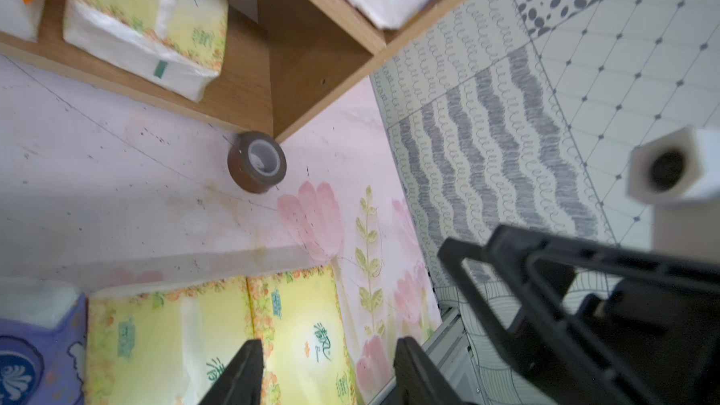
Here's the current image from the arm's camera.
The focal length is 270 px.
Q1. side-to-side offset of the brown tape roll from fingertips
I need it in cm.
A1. 8 centimetres to the left.

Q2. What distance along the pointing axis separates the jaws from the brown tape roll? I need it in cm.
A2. 20 centimetres.

